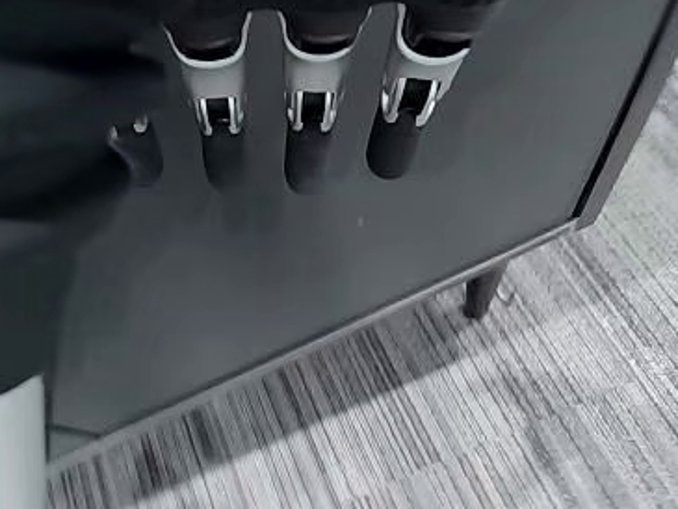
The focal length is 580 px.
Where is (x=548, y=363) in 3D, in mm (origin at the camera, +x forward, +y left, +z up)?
(659, -222, -118)

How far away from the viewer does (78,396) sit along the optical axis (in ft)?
1.136

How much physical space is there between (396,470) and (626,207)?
1.304 ft

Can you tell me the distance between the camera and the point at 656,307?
676 millimetres

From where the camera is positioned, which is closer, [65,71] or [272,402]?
[65,71]

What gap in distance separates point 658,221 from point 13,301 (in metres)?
0.763

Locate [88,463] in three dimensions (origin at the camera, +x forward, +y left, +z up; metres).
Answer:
(0.661, 0.306, -0.254)

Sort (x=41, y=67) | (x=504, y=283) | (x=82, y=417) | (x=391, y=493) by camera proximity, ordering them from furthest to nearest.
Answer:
(x=504, y=283)
(x=391, y=493)
(x=82, y=417)
(x=41, y=67)

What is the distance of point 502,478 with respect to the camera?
609mm

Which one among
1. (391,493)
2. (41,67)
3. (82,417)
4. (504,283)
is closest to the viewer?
(41,67)

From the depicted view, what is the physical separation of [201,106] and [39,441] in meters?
0.107

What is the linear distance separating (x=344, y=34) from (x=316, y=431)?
56.8 centimetres

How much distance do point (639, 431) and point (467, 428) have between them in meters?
0.162

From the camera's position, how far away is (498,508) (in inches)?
23.51

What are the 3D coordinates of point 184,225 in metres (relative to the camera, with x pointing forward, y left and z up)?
(0.253, 0.068, 0.013)

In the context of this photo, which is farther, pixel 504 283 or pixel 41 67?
pixel 504 283

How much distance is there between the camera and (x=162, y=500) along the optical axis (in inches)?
24.79

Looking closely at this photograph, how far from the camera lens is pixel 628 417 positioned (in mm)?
628

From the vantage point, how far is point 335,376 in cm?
67.6

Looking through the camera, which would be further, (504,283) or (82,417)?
(504,283)

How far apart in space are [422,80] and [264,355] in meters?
0.308

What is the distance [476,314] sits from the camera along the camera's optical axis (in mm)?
678

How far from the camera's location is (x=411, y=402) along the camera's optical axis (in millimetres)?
653
